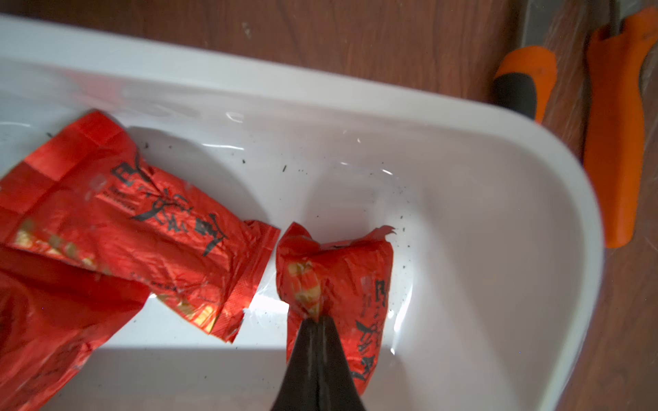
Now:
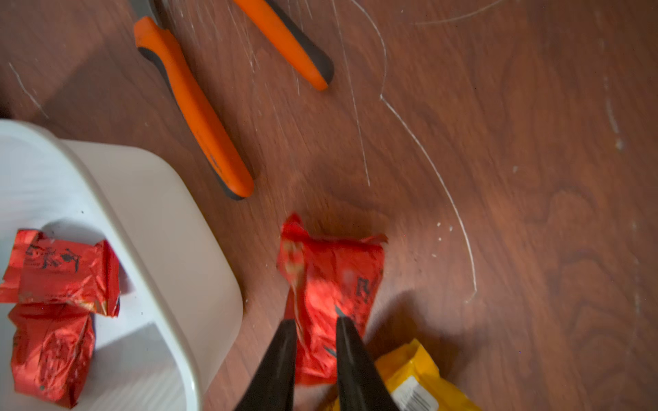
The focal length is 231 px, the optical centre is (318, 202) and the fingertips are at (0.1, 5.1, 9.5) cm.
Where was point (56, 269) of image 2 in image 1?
[169, 234]
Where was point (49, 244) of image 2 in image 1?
[180, 189]
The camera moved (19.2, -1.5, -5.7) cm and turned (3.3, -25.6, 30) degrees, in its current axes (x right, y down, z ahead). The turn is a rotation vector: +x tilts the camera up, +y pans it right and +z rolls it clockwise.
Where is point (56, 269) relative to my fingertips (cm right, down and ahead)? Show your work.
Same point in image 1: (169, 234)
Lens distortion: small
With the camera's turn undone = (169, 234) rotated by (-3.3, 25.6, -30) degrees = (317, 279)
Shift in x = 317 − 56 = 261 px
Pixels from centre = 317 − 318 = -1 px
Depth = (focal length × move right − pixels from centre × move ahead) / shift = (231 × 19.2 − (-1) × (-5.7)) / 261 = (4435.2 − 5.7) / 261 = 4429.5 / 261 = 17.0 cm
Right of the camera ≈ -19.4 cm
Down from the camera ≈ 4.6 cm
From the fingertips = (right, down, depth) − fingertips = (-19.4, 4.6, 17.0) − (0.1, 5.1, 9.5) = (-19.5, -0.5, 7.5) cm
Between the fingers? no
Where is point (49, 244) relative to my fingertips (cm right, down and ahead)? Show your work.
Same point in image 1: (180, 189)
Lens distortion: small
With the camera's turn undone = (180, 189) rotated by (-3.3, 25.6, -30) degrees = (306, 240)
Shift in x = 306 − 49 = 257 px
Pixels from centre = 306 − 318 = -12 px
Depth = (focal length × move right − pixels from centre × move ahead) / shift = (231 × 19.2 − (-12) × (-5.7)) / 257 = (4435.2 − 68.4) / 257 = 4366.8 / 257 = 17.0 cm
Right of the camera ≈ -19.9 cm
Down from the camera ≈ 2.9 cm
From the fingertips = (right, down, depth) − fingertips = (-19.9, 2.9, 17.0) − (0.1, 5.1, 9.5) = (-20.0, -2.2, 7.5) cm
Between the fingers? no
